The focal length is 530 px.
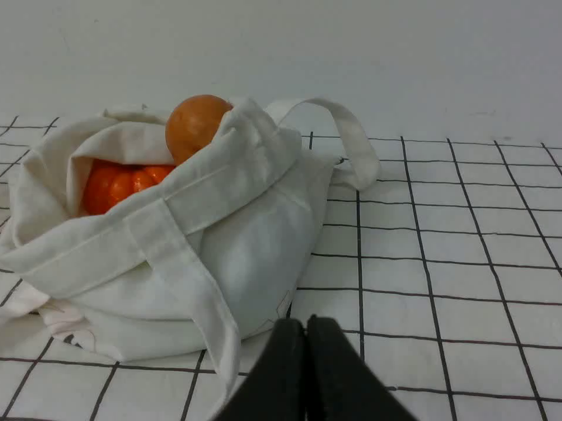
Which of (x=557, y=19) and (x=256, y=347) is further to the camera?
(x=557, y=19)

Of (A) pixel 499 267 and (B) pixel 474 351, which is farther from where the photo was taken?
(A) pixel 499 267

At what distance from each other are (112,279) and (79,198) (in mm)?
120

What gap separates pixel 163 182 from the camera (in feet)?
1.073

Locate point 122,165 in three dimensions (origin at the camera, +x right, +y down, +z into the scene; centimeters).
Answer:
(-12.9, -3.7, 43.6)

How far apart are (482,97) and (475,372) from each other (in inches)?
13.79

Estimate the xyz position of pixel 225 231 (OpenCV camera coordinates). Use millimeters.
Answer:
(-36, 14, 345)

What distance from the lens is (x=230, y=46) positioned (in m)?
0.585

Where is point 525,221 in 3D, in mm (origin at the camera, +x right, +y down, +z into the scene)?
(212, 9, 460)

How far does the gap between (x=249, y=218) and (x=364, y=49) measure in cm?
29.5

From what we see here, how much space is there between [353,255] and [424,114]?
24.6 centimetres

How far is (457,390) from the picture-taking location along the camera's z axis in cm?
31.2

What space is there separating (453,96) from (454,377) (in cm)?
35.4

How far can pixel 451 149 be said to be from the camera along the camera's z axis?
57.5 centimetres

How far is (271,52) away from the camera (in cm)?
58.2

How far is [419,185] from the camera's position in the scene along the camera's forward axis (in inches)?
20.27

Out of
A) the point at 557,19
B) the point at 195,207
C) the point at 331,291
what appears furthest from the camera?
the point at 557,19

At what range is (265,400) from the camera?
81 millimetres

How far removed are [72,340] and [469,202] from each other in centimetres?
35.1

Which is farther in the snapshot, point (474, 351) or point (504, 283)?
point (504, 283)

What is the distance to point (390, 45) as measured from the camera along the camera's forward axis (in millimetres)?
558

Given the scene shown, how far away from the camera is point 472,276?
39.6 centimetres

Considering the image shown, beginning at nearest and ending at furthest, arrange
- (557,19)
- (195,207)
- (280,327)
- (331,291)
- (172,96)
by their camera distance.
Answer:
1. (280,327)
2. (195,207)
3. (331,291)
4. (557,19)
5. (172,96)
